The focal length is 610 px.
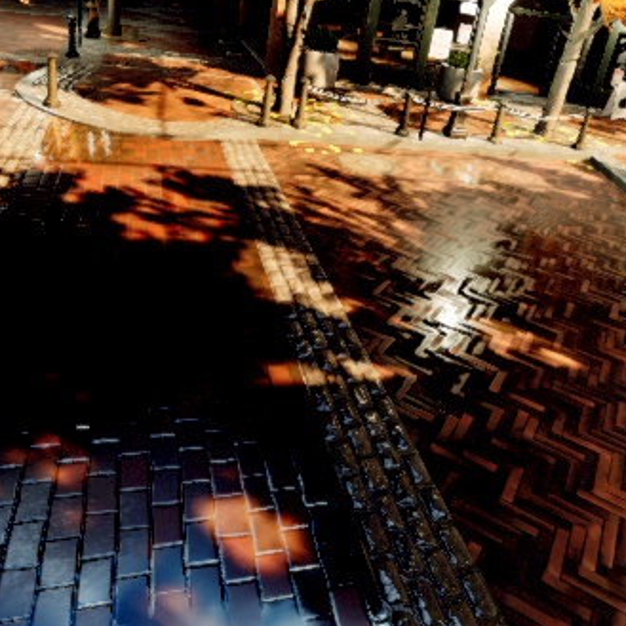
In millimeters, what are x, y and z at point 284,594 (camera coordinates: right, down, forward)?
(-135, 1364, 3366)

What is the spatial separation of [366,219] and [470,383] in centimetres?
316

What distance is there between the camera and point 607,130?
1438 centimetres

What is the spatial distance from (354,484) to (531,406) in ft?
5.71

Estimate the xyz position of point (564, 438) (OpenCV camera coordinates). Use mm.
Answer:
(1856, 879, 4657)

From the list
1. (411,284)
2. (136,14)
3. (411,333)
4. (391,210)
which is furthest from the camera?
(136,14)

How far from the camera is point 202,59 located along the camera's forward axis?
14.4 metres

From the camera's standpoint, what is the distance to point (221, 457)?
404 centimetres

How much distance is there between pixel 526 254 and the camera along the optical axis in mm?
7424

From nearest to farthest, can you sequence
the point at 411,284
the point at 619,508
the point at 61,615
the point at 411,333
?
the point at 61,615 → the point at 619,508 → the point at 411,333 → the point at 411,284

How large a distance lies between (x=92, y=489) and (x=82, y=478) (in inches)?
4.2

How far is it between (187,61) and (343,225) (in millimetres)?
8925

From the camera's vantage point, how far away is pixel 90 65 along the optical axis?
477 inches

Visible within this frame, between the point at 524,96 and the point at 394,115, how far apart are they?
249 inches

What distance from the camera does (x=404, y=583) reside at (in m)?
3.51

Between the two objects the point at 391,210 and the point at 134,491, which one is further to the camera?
the point at 391,210

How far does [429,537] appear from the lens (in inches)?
148

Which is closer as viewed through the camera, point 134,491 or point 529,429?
point 134,491

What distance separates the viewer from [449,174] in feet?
32.1

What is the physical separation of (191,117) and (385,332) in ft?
21.6

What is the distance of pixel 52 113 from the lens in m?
9.34

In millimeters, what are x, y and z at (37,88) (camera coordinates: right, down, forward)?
(-4891, -4021, 10425)

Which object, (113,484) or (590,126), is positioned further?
(590,126)
